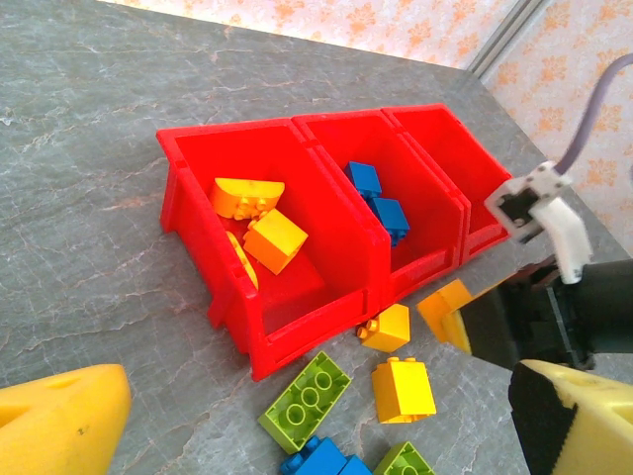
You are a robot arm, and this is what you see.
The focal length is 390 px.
If a photographer sorted just the blue lego located at x=363, y=177 and the green brick located at x=293, y=418 into near and far layers, would the green brick located at x=293, y=418 go in the foreground or the background? -> the foreground
Sweeping your gaze down the frame from its upper edge, which would you notice first, the green brick located at x=293, y=418 or the blue lego located at x=363, y=177? -> the blue lego
Which would a tape measure from the camera show a bigger reading for, the blue lego located at x=363, y=177 or the green brick located at x=293, y=418? -> the blue lego
